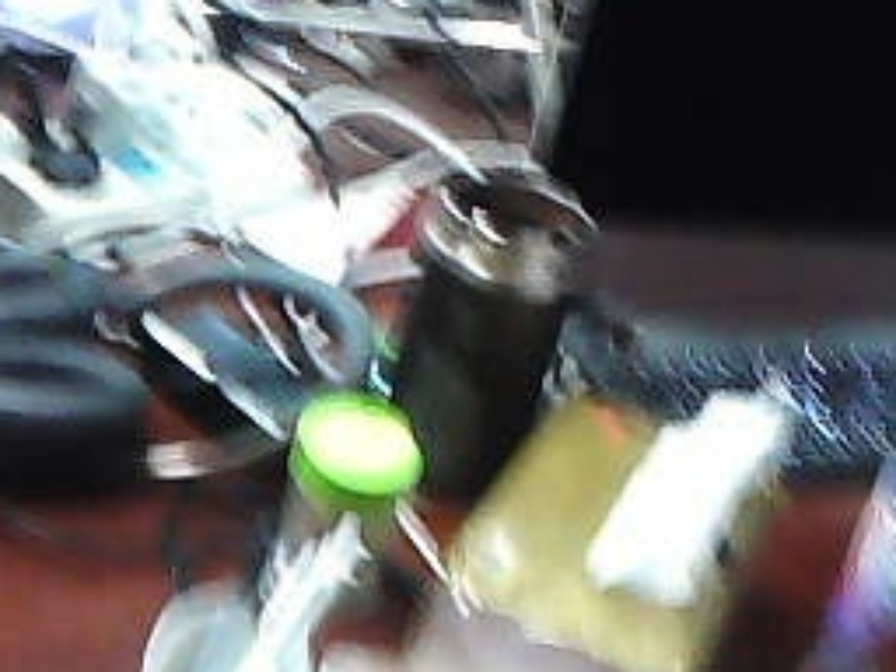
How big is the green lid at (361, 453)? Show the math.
Actual span ≈ 5.5 cm
Endpoints: (292, 453), (421, 453)
Span in pixels = 421 - 292 = 129 px
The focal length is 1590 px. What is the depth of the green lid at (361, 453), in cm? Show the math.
Depth = focal length × actual span / span in pixels = 1590 × 5.5 / 129 = 67.8 cm
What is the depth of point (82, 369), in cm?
74.3
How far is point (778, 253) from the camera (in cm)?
88.9
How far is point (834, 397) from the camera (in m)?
0.976
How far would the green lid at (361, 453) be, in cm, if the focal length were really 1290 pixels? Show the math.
Depth = focal length × actual span / span in pixels = 1290 × 5.5 / 129 = 55.0 cm
